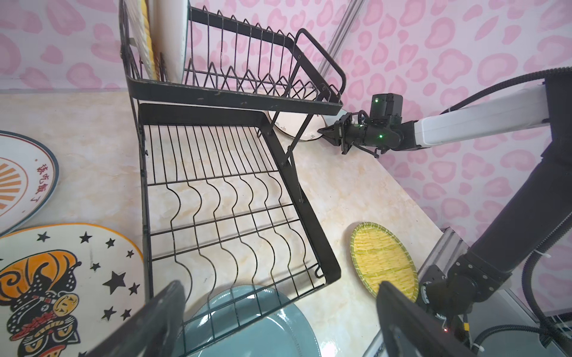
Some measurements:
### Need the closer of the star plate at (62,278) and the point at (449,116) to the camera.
The star plate at (62,278)

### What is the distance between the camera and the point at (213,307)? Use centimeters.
28.8 centimeters

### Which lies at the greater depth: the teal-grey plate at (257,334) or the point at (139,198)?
The point at (139,198)

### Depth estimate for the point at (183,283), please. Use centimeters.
31.0 centimeters

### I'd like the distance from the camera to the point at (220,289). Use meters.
0.322 meters

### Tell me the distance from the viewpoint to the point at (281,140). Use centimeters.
59.9 centimeters

